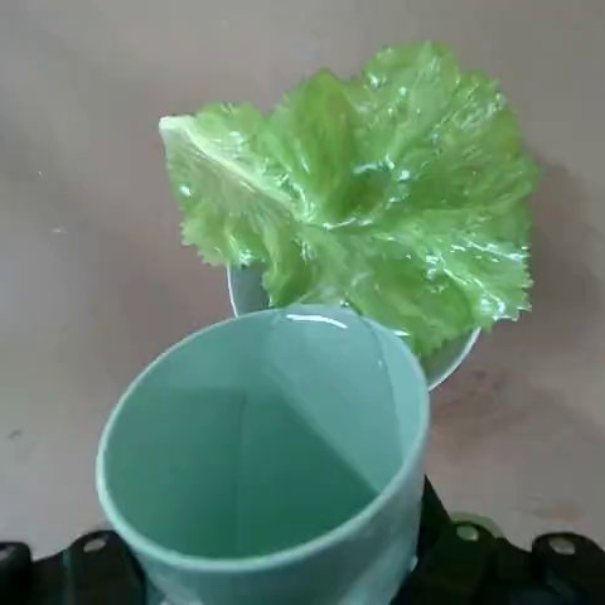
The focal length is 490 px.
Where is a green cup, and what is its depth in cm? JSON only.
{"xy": [265, 453], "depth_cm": 15.3}
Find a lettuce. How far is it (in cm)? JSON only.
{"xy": [361, 235], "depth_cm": 19.0}
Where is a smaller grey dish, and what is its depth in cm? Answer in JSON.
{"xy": [449, 361], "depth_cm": 18.7}
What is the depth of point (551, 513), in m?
0.220
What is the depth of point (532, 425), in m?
0.221
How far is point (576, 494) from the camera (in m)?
0.215
